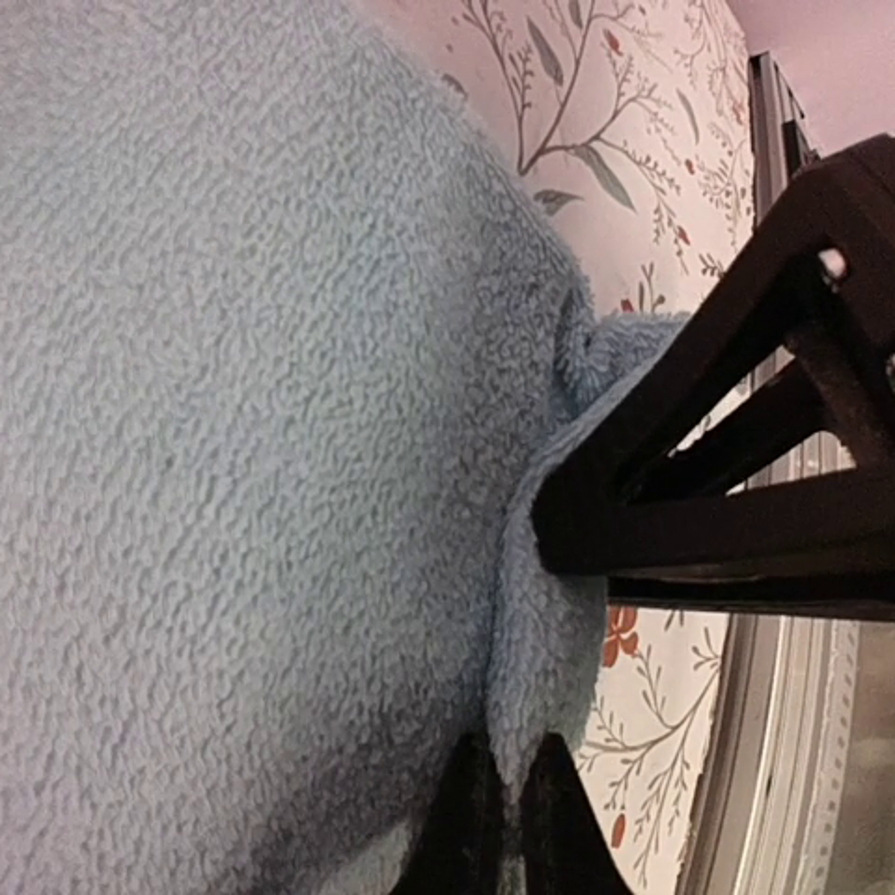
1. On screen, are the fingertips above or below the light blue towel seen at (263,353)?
In the picture, the fingertips are below the light blue towel seen at (263,353).
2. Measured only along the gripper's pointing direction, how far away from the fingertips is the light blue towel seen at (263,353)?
Looks like 0.7 centimeters.
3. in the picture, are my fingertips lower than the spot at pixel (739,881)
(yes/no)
No.
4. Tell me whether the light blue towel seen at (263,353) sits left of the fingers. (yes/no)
yes
